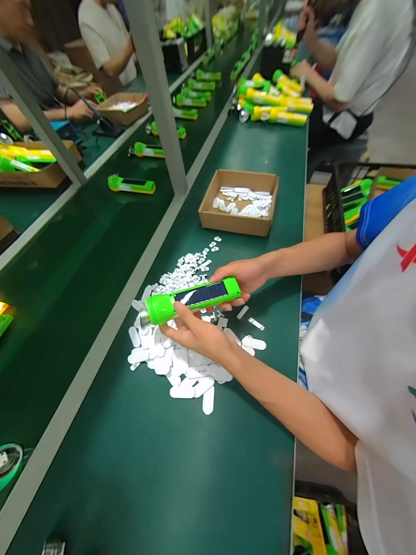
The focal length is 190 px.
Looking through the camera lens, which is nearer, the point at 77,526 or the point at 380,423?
the point at 380,423

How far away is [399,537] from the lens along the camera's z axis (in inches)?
7.31

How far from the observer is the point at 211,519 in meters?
0.296

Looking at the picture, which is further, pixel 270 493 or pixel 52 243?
pixel 52 243

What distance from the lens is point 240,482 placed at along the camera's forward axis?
311 millimetres

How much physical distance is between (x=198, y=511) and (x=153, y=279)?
1.434ft

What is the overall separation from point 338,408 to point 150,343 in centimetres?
35.3

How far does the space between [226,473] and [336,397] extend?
0.223 meters

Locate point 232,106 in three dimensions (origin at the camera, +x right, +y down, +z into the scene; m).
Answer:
(0.139, -0.960, 1.066)

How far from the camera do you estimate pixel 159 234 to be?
0.582 meters

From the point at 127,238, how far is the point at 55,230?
0.286 meters

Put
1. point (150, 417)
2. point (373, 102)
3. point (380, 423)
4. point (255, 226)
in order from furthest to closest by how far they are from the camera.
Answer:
point (373, 102) > point (255, 226) > point (150, 417) > point (380, 423)

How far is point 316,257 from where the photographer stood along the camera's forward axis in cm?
41.0

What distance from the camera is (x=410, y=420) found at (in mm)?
193

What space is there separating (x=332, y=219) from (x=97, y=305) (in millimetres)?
1135

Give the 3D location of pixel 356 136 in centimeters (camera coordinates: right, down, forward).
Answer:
(106.0, -100.7, 136.1)

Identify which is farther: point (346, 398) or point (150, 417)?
point (150, 417)

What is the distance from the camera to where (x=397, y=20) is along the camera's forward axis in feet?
3.102

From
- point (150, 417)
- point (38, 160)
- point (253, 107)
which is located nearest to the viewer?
point (150, 417)

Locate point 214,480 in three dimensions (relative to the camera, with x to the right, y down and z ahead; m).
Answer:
(0.011, 0.339, 0.317)

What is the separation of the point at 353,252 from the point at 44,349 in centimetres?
71.4

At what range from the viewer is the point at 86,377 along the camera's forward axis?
395mm

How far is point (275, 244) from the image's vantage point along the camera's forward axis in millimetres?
545
